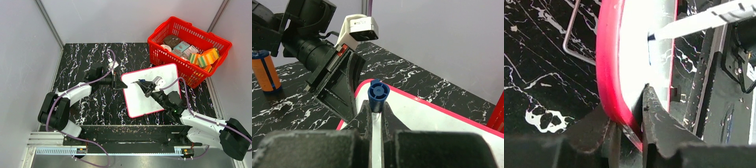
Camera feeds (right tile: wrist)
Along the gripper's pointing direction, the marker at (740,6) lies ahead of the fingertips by 2 cm.
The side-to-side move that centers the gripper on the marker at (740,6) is 5 cm to the right.
